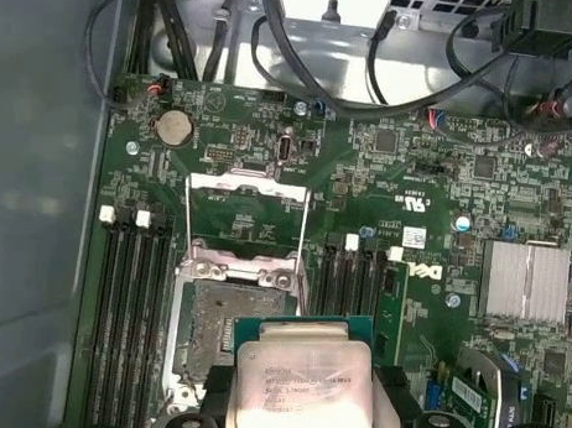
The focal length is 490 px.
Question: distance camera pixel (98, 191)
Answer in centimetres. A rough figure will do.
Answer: 28 cm

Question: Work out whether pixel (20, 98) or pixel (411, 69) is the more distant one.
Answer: pixel (411, 69)

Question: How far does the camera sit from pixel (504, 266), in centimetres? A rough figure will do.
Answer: 27 cm

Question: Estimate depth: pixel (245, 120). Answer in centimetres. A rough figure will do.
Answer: 29 cm

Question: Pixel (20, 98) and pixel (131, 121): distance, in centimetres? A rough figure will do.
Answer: 10 cm

